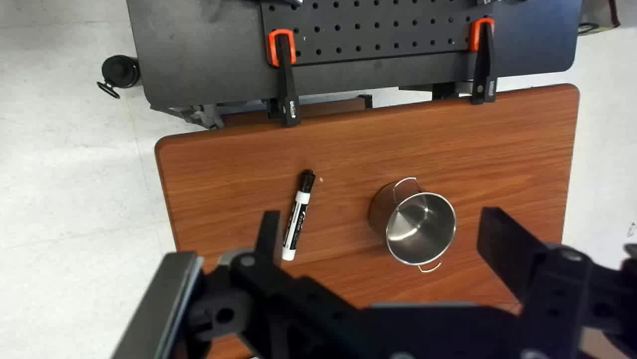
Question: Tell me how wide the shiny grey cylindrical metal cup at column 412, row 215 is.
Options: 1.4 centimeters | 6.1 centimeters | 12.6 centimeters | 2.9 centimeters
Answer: 12.6 centimeters

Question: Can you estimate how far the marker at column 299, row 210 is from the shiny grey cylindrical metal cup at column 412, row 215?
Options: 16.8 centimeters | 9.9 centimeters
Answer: 16.8 centimeters

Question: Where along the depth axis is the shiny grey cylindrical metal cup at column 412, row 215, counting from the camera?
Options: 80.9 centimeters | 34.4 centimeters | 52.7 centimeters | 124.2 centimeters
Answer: 52.7 centimeters

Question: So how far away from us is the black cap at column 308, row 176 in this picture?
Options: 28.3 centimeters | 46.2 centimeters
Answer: 46.2 centimeters

